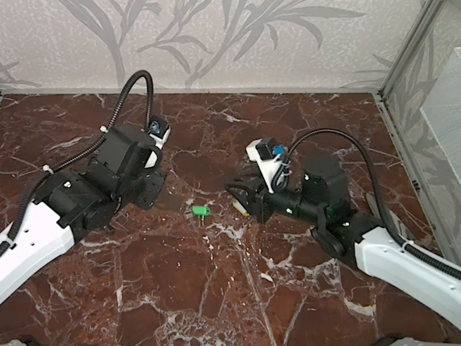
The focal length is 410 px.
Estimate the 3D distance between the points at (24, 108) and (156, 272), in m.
0.623
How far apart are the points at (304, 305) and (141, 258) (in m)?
0.356
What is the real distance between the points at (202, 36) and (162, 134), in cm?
54.7
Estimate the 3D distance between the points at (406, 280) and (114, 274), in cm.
56.9
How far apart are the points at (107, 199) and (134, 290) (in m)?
0.422
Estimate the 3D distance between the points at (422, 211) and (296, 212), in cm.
49.1
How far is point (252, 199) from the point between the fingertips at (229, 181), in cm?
8.1
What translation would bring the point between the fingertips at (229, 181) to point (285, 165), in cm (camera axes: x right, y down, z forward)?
8.1, -4.2, -11.1
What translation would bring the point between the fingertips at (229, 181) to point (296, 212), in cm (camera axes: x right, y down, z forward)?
10.0, 3.8, -10.9
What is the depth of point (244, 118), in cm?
117.9
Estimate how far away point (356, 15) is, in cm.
109.2
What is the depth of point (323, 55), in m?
1.196
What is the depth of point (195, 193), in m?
1.024
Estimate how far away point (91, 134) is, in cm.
113.7
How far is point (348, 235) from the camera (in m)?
0.614
